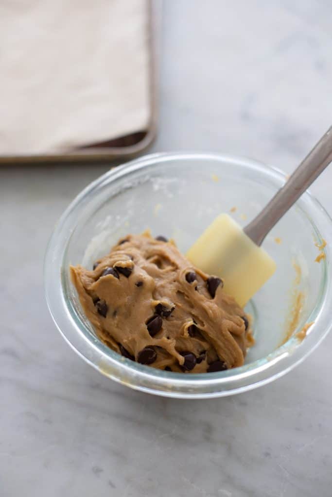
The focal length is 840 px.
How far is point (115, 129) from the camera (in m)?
0.73
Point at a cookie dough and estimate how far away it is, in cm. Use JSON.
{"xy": [163, 308], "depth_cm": 55.6}
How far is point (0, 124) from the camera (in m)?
0.74
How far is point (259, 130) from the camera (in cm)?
74.3
